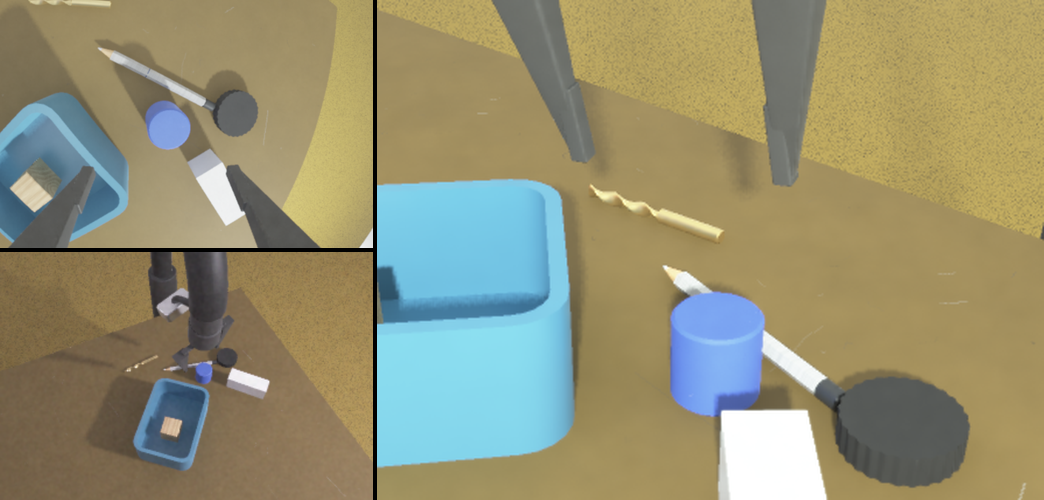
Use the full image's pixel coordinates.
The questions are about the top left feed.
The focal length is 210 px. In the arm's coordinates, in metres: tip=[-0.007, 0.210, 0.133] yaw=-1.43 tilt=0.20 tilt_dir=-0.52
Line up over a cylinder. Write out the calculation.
Cylinder: pixel (166, 125)
Spot straight below the gripper: (151, 136)
Gap right in the picture ≈ 0.014 m
Gap up in the picture ≈ 0.009 m
Picture right, in the arm's axes = (cos(yaw), sin(yaw)) = (cos(-1.43), sin(-1.43)) = (0.140, -0.990)
Picture up, in the arm's axes = (-sin(yaw), cos(yaw)) = (0.990, 0.140)
Move = gap right * picture right + gap up * picture up = 0.014 * (0.140, -0.990) + 0.009 * (0.990, 0.140) = (0.011, -0.013) m
New position = tip + move = (-0.007, 0.210) + (0.011, -0.013) = (0.004, 0.197) m
Distance to move = sqrt(0.011^2 + (-0.013)^2) = 0.017 m
Lined up before the move (within 0.02 m)? 0.017 < 0.02, so yes
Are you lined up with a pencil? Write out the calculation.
Pencil: pixel (159, 79)
Spot straight below the gripper: (151, 136)
Gap right in the picture ≈ 0.011 m
Gap up in the picture ≈ 0.050 m
Picture right, in the arm's axes = (cos(yaw), sin(yaw)) = (cos(-1.43), sin(-1.43)) = (0.140, -0.990)
Picture up, in the arm's axes = (-sin(yaw), cos(yaw)) = (0.990, 0.140)
Move = gap right * picture right + gap up * picture up = 0.011 * (0.140, -0.990) + 0.050 * (0.990, 0.140) = (0.051, -0.004) m
New position = tip + move = (-0.007, 0.210) + (0.051, -0.004) = (0.044, 0.206) m
Distance to move = sqrt(0.051^2 + (-0.004)^2) = 0.051 m
Lined up (within 0.02 m)? 0.051 >= 0.02, so no
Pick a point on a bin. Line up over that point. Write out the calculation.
Bin: pixel (56, 158)
Spot straight below the gripper: (151, 136)
Gap right in the picture ≈ -0.111 m
Gap up in the picture ≈ -0.040 m
Picture right, in the arm's axes = (cos(yaw), sin(yaw)) = (cos(-1.43), sin(-1.43)) = (0.140, -0.990)
Picture up, in the arm's axes = (-sin(yaw), cos(yaw)) = (0.990, 0.140)
Move = gap right * picture right + gap up * picture up = -0.111 * (0.140, -0.990) + (-0.040) * (0.990, 0.140) = (-0.055, 0.104) m
New position = tip + move = (-0.007, 0.210) + (-0.055, 0.104) = (-0.062, 0.314) m
Distance to move = sqrt((-0.055)^2 + 0.104^2) = 0.118 m
Lined up before the move (within 0.02 m)? 0.118 >= 0.02, so no
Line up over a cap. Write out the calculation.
Cap: pixel (235, 112)
Spot straight below the gripper: (151, 136)
Gap right in the picture ≈ 0.098 m
Gap up in the picture ≈ 0.011 m
Picture right, in the arm's axes = (cos(yaw), sin(yaw)) = (cos(-1.43), sin(-1.43)) = (0.140, -0.990)
Picture up, in the arm's axes = (-sin(yaw), cos(yaw)) = (0.990, 0.140)
Move = gap right * picture right + gap up * picture up = 0.098 * (0.140, -0.990) + 0.011 * (0.990, 0.140) = (0.025, -0.095) m
New position = tip + move = (-0.007, 0.210) + (0.025, -0.095) = (0.018, 0.115) m
Distance to move = sqrt(0.025^2 + (-0.095)^2) = 0.098 m
Lined up before the move (within 0.02 m)? 0.098 >= 0.02, so no
